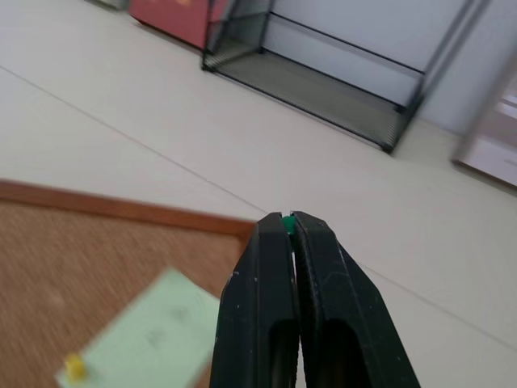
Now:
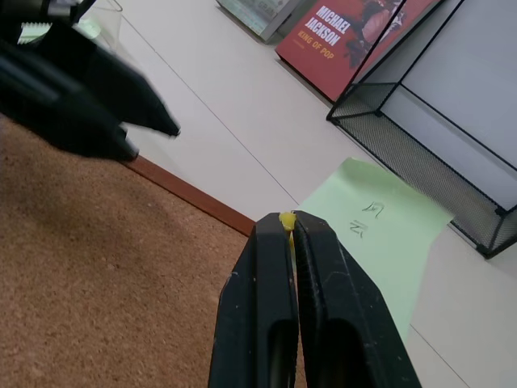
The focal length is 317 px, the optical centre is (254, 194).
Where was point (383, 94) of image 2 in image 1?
[258, 28]
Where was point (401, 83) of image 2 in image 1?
[271, 11]
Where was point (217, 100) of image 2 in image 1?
[58, 81]
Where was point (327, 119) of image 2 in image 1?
[202, 69]
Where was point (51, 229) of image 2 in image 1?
out of view
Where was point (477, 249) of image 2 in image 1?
[381, 149]
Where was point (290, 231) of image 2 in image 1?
on the gripper
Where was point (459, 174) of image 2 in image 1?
[353, 85]
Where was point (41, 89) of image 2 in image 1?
out of view
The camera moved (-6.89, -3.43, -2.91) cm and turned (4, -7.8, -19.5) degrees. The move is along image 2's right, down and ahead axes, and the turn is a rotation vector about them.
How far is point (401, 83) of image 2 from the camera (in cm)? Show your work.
Same point in image 1: (271, 11)
Lens distortion: small
With the camera's turn undone = (271, 11) rotated by (-4, 7.8, 19.5) degrees = (369, 57)
Parallax in x = 369 - 401 = -32 px
Pixels from centre = 369 - 254 = 115 px
Depth = (focal length · move right - pixels from centre · move ahead) / parallax = (317 · (-6.89) - 115 · (-2.91)) / (-32) = (-2184.13 - (-334.65)) / (-32) = -1849.48 / (-32) = 57.8 cm
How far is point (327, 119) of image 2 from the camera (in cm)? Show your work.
Same point in image 1: (202, 69)
Lens distortion: small
With the camera's turn undone = (202, 69) rotated by (-4, 7.8, 19.5) degrees = (285, 91)
Parallax in x = 285 - 327 = -42 px
Pixels from centre = 285 - 254 = 31 px
Depth = (focal length · move right - pixels from centre · move ahead) / parallax = (317 · (-6.89) - 31 · (-2.91)) / (-42) = (-2184.13 - (-90.21)) / (-42) = -2093.92 / (-42) = 49.9 cm
